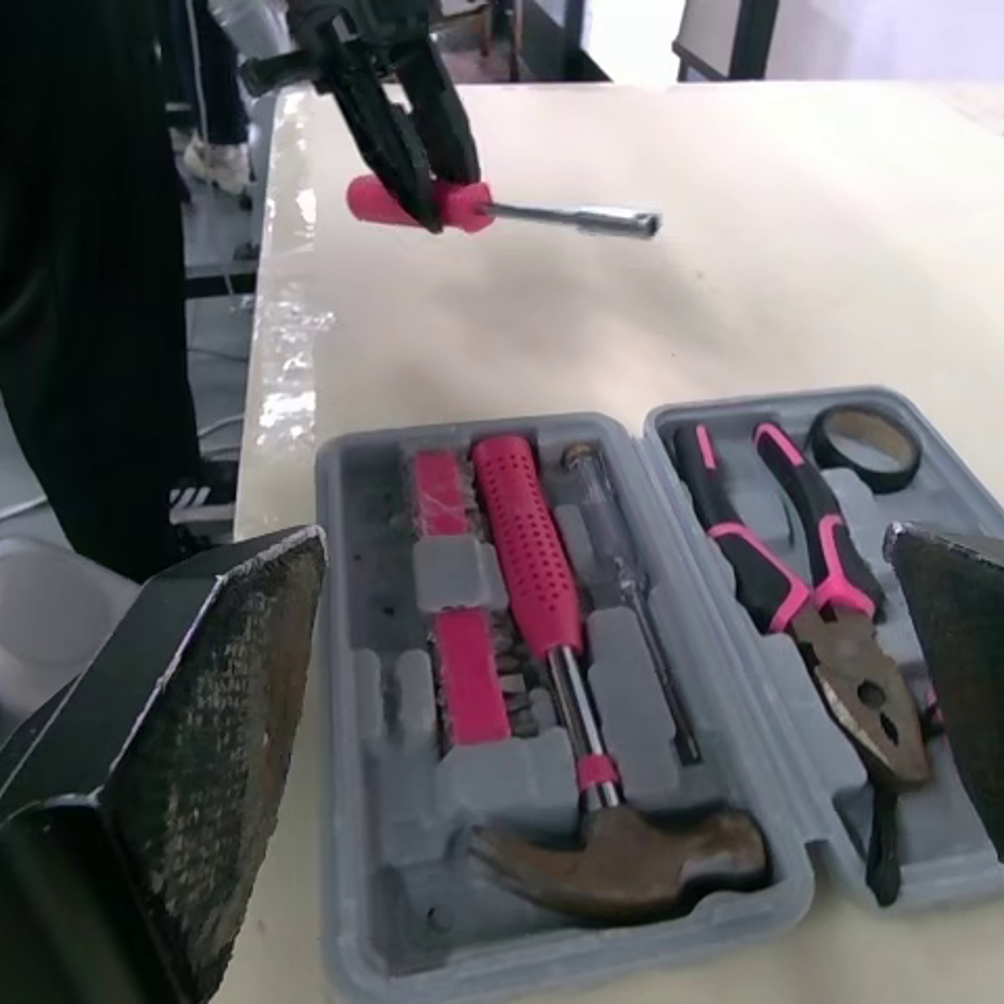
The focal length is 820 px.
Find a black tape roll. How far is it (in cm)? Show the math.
Pixel: (848, 434)
Endpoints: (814, 419), (916, 468)
Size in pixels = √((916 − 814)² + (468 − 419)²) = 113 px
Physical size ≈ 4.4 cm
Depth = focal length × physical size / size in pixels = 820 × 4.4 / 113 = 31.9 cm
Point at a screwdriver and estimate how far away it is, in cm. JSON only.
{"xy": [471, 210], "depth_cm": 36.3}
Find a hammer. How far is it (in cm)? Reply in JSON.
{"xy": [639, 869], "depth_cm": 21.0}
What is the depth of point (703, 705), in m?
0.246
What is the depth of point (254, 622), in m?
0.078
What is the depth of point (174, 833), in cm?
6.2
